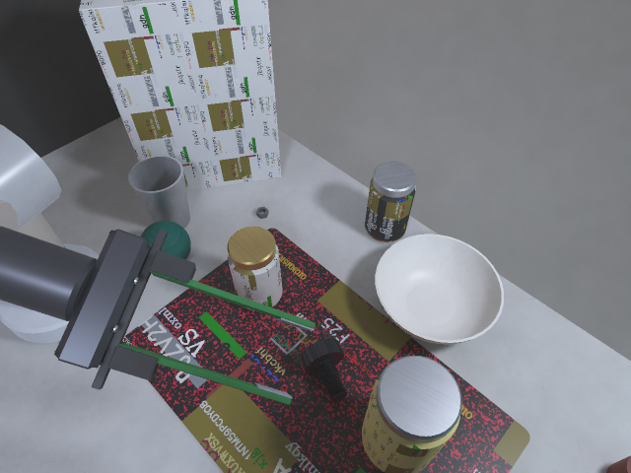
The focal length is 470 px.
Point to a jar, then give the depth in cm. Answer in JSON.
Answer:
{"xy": [389, 201], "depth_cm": 59.7}

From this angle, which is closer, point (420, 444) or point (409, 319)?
point (420, 444)

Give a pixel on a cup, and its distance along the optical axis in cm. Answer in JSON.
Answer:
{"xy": [159, 178], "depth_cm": 66.4}

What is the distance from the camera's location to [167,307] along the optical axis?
60.2 centimetres

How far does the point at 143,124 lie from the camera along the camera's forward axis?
0.622 metres

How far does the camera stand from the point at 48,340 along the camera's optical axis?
564 millimetres

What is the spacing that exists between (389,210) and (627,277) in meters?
1.525

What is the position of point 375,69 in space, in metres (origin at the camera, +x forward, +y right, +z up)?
(2.528, 0.324, 0.908)

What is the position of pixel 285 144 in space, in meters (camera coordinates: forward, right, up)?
(0.800, -0.052, 0.159)

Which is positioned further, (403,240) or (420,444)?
(403,240)

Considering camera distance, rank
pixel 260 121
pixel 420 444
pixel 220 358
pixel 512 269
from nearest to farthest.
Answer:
pixel 420 444 → pixel 220 358 → pixel 260 121 → pixel 512 269

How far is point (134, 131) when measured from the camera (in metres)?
0.628

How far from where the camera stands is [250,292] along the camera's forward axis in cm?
55.6

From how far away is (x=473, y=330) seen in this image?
1.821ft

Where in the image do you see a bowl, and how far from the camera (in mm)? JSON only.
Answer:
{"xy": [439, 289], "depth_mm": 617}

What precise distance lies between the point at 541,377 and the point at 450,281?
15.6 cm

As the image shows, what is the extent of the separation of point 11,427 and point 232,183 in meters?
0.423

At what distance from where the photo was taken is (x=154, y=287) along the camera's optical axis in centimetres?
62.3

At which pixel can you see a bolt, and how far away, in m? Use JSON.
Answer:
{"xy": [324, 364], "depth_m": 0.522}

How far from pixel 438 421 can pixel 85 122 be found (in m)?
0.737

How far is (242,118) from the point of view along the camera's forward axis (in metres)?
0.647
